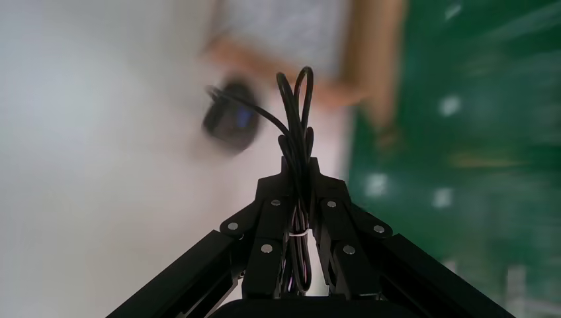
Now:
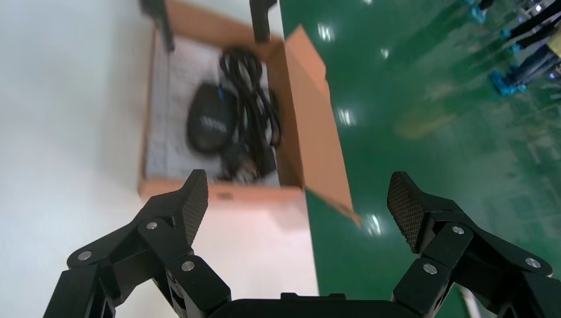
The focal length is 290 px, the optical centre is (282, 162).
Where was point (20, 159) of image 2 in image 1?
out of view
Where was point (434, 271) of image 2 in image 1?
on the gripper
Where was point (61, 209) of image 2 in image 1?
[139, 43]
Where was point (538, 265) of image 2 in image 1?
on the gripper
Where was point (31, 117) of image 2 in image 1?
out of view
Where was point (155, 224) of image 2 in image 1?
on the gripper
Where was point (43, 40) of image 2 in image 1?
out of view
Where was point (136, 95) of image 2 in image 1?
out of view
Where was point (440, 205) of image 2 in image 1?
on the gripper
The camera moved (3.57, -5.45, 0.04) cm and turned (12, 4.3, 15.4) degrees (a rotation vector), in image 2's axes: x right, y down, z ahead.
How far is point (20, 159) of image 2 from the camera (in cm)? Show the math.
In image 1: out of view, so can't triangulate
Depth ≈ 26.0 cm
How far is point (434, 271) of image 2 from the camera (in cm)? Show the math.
In image 1: it moves with the camera, so can't triangulate
Depth ≈ 8.3 cm
